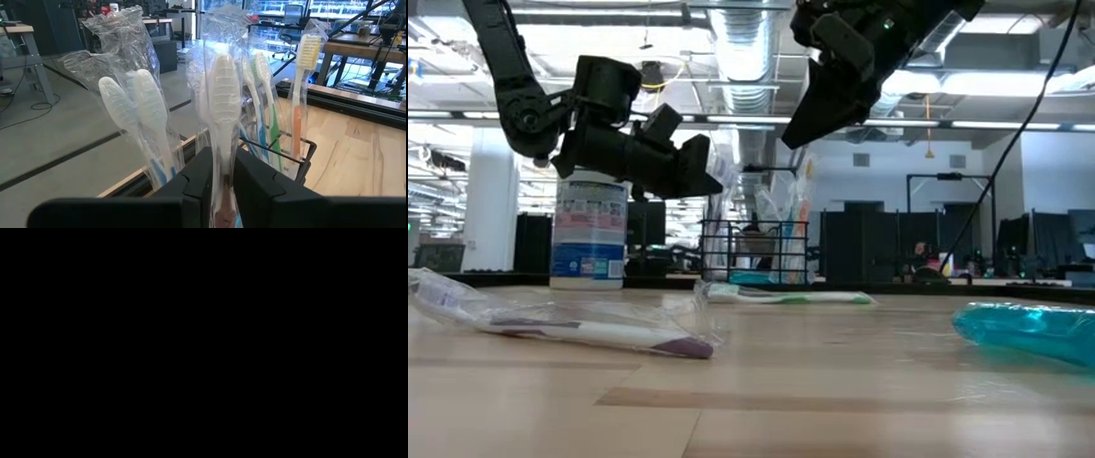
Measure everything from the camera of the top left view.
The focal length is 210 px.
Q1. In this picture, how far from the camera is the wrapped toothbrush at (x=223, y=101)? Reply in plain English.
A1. Relative to the camera, the wrapped toothbrush at (x=223, y=101) sits at a depth of 99 millimetres.

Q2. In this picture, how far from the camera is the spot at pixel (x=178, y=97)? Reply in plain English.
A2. Relative to the camera, the spot at pixel (x=178, y=97) sits at a depth of 2787 millimetres.

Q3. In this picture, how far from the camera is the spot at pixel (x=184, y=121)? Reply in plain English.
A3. Relative to the camera, the spot at pixel (x=184, y=121) sits at a depth of 2215 millimetres.

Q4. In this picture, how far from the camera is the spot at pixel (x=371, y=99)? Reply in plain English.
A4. Relative to the camera, the spot at pixel (x=371, y=99) sits at a depth of 593 millimetres.

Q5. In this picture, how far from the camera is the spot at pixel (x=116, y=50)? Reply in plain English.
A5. Relative to the camera, the spot at pixel (x=116, y=50) sits at a depth of 99 millimetres.

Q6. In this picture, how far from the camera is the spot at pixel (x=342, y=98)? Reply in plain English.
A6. Relative to the camera, the spot at pixel (x=342, y=98) sits at a depth of 542 millimetres.

